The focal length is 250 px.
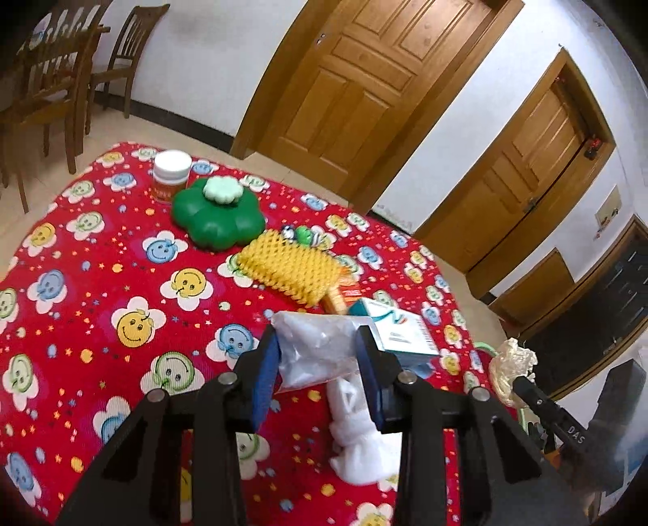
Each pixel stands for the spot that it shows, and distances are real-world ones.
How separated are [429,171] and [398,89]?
557 mm

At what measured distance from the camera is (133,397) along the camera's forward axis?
0.101m

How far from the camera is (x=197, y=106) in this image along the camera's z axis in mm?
1209

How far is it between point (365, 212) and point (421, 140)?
590mm

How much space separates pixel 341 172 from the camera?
1.615 meters

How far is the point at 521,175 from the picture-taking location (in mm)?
1364

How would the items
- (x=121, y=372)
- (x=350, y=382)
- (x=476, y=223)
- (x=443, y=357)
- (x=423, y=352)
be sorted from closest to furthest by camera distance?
(x=121, y=372), (x=350, y=382), (x=423, y=352), (x=443, y=357), (x=476, y=223)

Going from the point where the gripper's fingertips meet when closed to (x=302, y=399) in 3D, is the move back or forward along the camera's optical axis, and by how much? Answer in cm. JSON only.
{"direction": "forward", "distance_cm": 2.8}

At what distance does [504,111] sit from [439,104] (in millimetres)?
438

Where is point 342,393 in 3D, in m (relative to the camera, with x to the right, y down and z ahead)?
(0.014, 0.083, 0.149)

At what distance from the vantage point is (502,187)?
146.9 centimetres

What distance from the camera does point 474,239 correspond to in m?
1.819

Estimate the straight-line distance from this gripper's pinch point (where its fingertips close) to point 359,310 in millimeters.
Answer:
66

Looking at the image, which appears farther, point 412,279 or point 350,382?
point 412,279

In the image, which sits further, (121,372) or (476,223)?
(476,223)

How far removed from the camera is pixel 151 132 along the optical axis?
118.7cm

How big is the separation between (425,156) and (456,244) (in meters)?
0.929

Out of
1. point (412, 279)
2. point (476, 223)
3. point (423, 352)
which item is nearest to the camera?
point (423, 352)

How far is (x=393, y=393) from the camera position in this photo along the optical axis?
7.1 cm

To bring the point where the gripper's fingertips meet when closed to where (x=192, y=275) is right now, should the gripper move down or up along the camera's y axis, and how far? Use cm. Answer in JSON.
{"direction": "up", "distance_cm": 2.9}

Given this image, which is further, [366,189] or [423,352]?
[366,189]

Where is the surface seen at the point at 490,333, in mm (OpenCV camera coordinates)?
(1387, 541, 1657)

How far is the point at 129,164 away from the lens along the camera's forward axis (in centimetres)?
21.3

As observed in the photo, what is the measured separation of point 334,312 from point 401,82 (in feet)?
5.164

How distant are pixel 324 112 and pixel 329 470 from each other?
167.4cm

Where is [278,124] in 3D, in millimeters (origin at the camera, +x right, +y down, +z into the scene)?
(-286, -953, 1449)

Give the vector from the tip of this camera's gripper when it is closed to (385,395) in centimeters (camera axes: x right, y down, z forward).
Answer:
(2.1, 0.6, -6.0)
